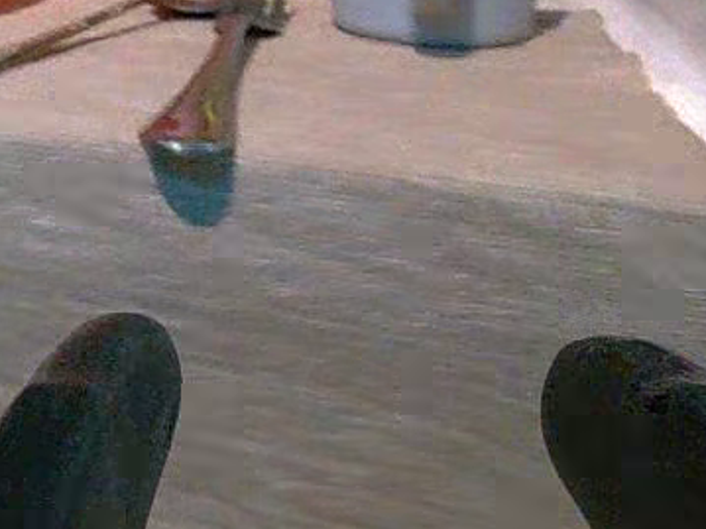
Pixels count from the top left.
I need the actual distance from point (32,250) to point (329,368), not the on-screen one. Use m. 0.080 meters
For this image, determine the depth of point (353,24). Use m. 0.301 meters
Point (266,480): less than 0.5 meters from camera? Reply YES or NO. YES
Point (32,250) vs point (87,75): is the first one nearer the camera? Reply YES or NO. YES
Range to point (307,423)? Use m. 0.212 meters
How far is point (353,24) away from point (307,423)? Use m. 0.157 meters
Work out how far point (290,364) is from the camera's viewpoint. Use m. 0.203 meters
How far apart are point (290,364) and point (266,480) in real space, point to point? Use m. 0.044 meters
